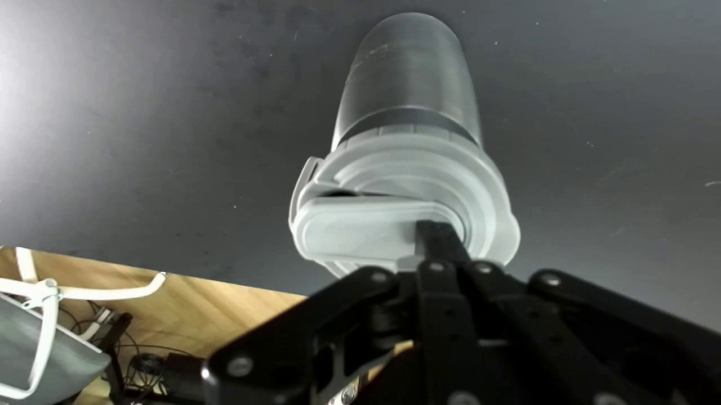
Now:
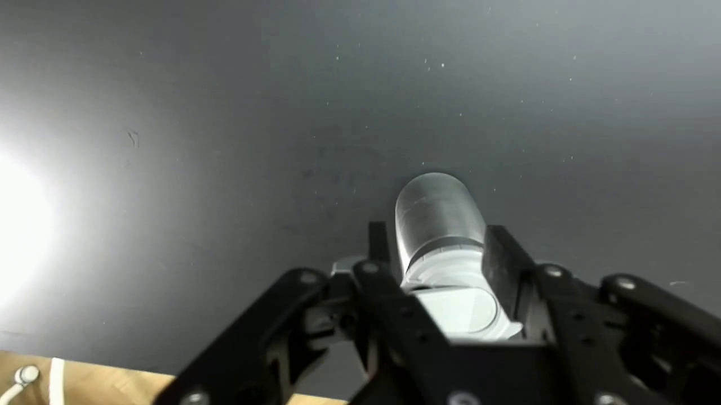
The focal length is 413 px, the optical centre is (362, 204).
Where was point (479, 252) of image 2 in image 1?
[448, 140]
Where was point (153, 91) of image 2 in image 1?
out of view
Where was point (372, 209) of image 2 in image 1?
[321, 64]
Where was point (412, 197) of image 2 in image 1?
[370, 45]
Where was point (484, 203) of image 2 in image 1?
[479, 63]
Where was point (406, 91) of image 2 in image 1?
out of view
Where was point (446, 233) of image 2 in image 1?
[404, 102]
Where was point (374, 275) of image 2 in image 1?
on the gripper
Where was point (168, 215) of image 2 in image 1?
[39, 63]
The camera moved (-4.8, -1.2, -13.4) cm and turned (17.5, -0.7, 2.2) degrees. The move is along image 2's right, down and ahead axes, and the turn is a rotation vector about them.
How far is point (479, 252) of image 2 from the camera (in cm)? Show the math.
Same point in image 1: (448, 140)
Lens distortion: small
Corrected for the turn = (448, 140) rotated by (-17.5, 0.7, -2.2) degrees = (453, 264)
Disparity in x = 453 - 479 = -26 px
Pixels from centre = 453 - 362 = 91 px
Depth = (focal length * move right - pixels from centre * move ahead) / disparity = (413 * (-4.8) - 91 * (-13.4)) / (-26) = (-1982.4 - (-1219.4)) / (-26) = -763 / (-26) = 29.3 cm
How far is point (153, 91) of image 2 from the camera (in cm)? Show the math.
Same point in image 1: out of view, so can't triangulate
Depth ~ 51.6 cm
